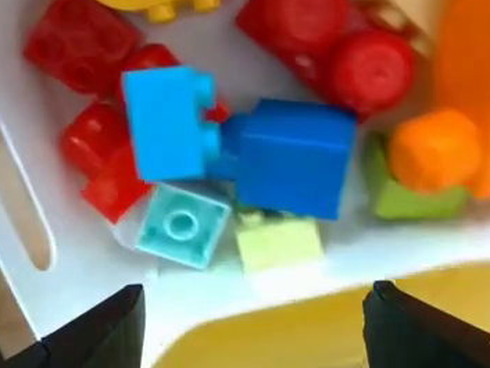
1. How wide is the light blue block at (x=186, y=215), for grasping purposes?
3.2 cm
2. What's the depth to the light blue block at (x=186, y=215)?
18.6 cm
